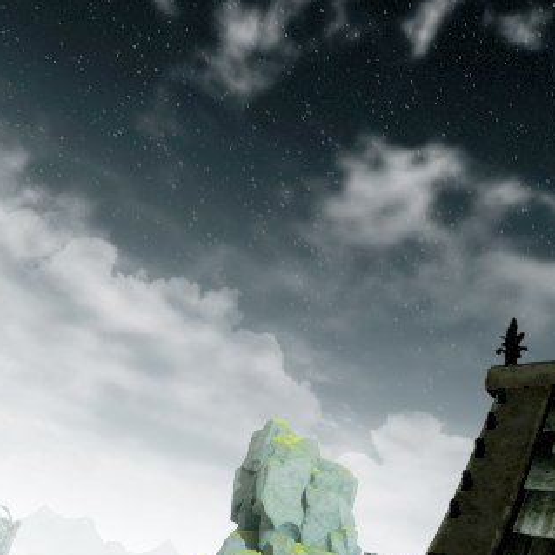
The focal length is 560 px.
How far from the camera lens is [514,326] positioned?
352 inches

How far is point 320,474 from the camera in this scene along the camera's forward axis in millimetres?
41315

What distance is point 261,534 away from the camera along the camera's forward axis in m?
38.4

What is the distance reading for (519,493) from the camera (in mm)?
6382

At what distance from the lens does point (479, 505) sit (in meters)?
6.46

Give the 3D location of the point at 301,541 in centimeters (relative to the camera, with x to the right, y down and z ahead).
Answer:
(179, 1923, 3773)

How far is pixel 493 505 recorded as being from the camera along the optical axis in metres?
6.36

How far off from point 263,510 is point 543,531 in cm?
3667

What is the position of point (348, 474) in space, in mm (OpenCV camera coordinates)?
(5807, 16152, 43239)

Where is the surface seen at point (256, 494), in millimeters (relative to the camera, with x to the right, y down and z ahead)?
(-1567, 16826, 40479)

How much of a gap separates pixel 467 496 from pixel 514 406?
5.73 feet

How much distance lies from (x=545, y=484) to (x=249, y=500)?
129 ft

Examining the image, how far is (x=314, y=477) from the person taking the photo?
41.2 m

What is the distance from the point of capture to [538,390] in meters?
7.85

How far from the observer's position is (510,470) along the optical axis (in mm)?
6727
